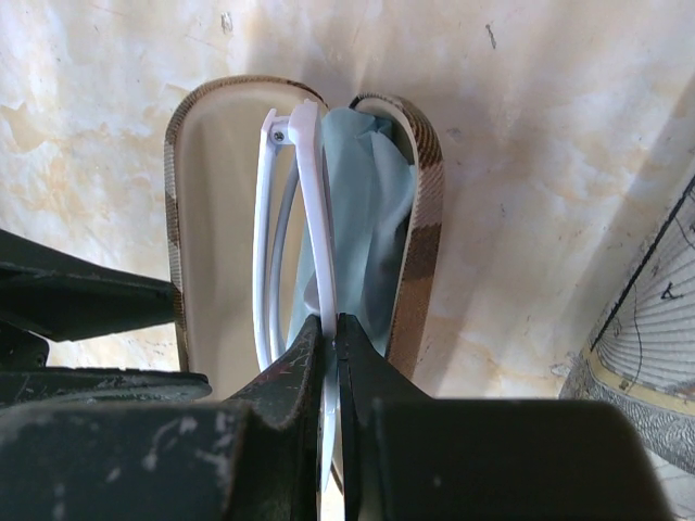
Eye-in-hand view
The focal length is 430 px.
- point (x=453, y=42) depth (centimetres): 13.5
- nearer the camera, point (x=493, y=160) or point (x=464, y=492): point (x=464, y=492)
- point (x=662, y=334) z distance from camera (centimetres): 10.4
- viewer distance to point (x=616, y=105) (centimetres): 12.2
- depth order point (x=5, y=200) vs point (x=281, y=467) - farther: point (x=5, y=200)
